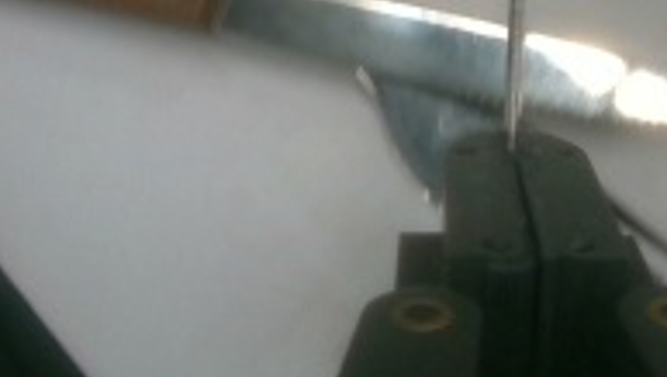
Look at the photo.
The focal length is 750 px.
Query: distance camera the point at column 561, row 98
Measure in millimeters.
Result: I'd estimate 140 mm.
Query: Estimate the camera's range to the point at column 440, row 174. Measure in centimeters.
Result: Approximately 14.8 cm.
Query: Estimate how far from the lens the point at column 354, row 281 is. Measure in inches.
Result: It's roughly 5.9 in from the lens.
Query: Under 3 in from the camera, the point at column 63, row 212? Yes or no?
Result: No.
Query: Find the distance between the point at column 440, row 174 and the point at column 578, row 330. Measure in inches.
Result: Estimated: 2.9 in.
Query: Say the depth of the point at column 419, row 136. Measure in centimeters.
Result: 14.9 cm, roughly.
